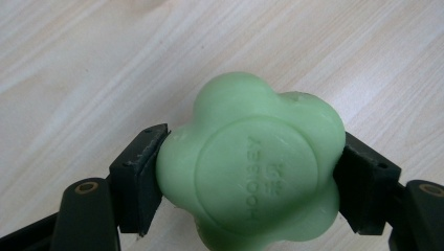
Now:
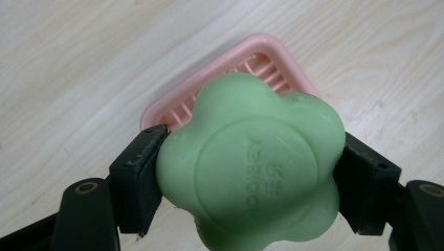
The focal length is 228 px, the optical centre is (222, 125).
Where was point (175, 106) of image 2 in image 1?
out of view
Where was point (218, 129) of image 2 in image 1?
moved
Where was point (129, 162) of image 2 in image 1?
on the gripper
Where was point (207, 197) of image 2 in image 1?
moved
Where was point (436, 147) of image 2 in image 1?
out of view
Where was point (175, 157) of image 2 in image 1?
moved
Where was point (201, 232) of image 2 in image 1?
on the gripper
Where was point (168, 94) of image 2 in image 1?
out of view
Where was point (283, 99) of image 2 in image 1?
moved
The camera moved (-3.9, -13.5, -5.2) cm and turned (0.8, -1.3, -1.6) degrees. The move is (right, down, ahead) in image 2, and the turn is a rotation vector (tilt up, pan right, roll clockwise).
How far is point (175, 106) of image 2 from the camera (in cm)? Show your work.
In image 1: out of view, so can't triangulate
Depth: about 16.8 cm
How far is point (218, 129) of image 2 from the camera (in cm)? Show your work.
In image 1: it moved, so can't triangulate
Depth: about 6.7 cm
